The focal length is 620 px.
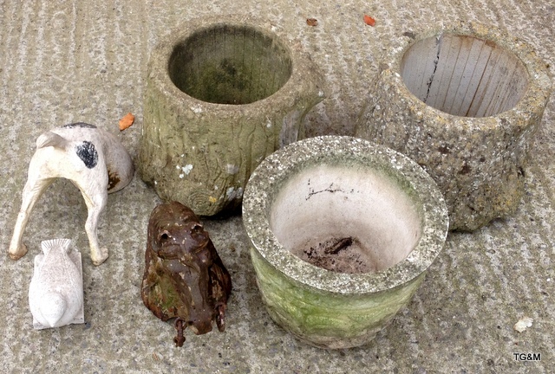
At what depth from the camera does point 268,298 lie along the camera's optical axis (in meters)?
2.40

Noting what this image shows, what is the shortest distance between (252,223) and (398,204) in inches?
24.1

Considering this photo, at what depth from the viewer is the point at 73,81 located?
11.5ft

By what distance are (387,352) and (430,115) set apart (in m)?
0.99

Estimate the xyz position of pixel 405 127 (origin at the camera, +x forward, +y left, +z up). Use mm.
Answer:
(2588, -534, 248)

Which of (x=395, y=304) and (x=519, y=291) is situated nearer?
(x=395, y=304)

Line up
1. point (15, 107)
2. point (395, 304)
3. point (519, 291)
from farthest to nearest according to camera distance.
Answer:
1. point (15, 107)
2. point (519, 291)
3. point (395, 304)

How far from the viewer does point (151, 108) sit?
104 inches

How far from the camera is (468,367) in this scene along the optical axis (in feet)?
8.32

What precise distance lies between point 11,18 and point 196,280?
250cm

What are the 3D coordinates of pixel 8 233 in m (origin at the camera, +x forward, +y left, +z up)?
(2.83, 1.23, -0.21)

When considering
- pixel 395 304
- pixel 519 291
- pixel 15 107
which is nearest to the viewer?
pixel 395 304

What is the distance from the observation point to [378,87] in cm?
270

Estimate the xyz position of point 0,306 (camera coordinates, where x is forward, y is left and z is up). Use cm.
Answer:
(260, 116, -50)

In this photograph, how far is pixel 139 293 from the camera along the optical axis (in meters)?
2.67

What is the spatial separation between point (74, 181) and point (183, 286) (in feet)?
2.30

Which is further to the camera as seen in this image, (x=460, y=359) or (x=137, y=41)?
(x=137, y=41)

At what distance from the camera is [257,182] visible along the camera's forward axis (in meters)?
2.32

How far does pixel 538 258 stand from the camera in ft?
9.48

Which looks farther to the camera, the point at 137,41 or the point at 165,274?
the point at 137,41

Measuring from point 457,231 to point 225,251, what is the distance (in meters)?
1.11

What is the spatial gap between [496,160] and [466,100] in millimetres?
560

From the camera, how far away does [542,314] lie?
271 cm
